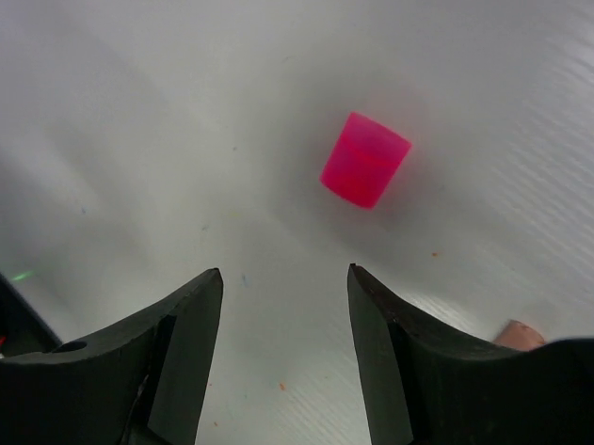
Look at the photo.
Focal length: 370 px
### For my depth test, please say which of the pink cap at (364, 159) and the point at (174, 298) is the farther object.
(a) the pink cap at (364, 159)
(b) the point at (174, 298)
(a)

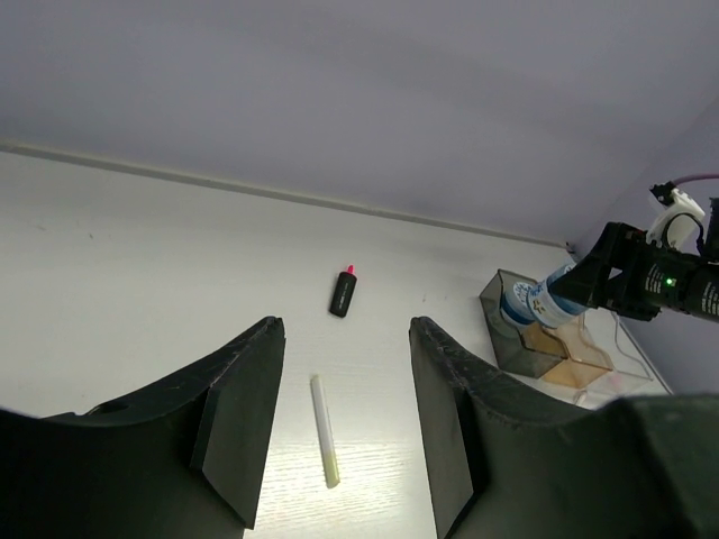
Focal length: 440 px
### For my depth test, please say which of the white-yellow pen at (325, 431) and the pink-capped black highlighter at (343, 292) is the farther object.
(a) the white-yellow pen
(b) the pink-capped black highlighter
(b)

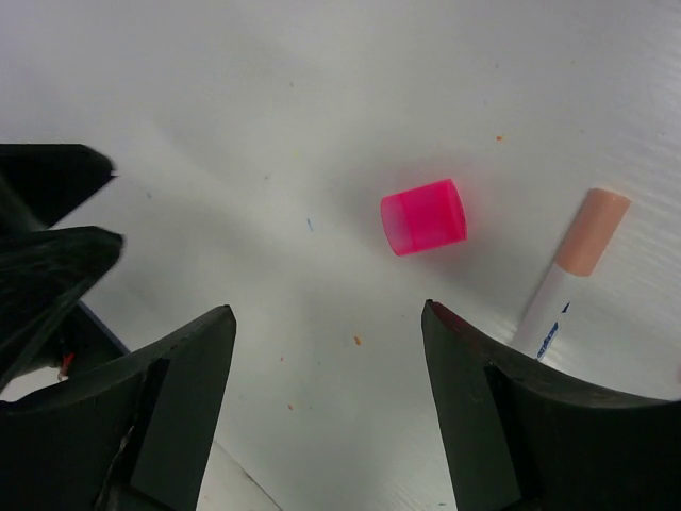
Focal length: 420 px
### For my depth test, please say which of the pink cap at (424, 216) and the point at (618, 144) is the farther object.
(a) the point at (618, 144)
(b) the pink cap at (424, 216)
(b)

